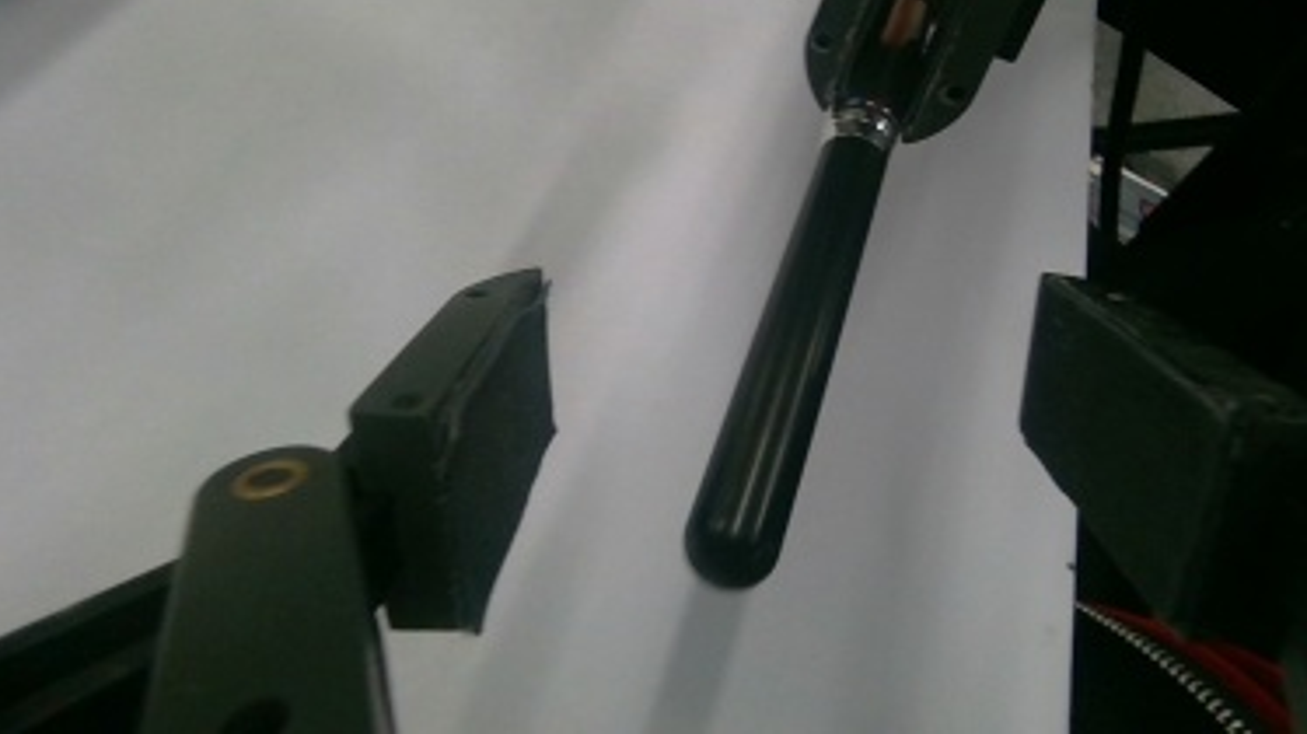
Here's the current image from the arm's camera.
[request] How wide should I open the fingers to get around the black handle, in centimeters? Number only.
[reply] 1.0
